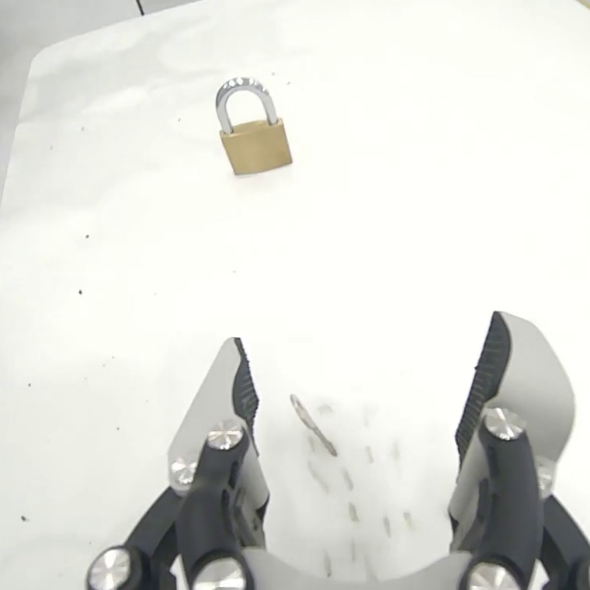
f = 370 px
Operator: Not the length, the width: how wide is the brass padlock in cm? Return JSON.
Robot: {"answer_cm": 4.2}
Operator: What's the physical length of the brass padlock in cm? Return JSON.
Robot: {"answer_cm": 6.1}
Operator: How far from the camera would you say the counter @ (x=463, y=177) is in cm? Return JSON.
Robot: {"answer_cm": 26.2}
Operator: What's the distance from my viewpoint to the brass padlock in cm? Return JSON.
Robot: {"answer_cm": 25.6}
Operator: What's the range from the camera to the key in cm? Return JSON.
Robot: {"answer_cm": 18.5}
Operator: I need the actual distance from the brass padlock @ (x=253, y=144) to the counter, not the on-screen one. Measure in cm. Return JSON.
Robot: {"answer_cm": 14.9}
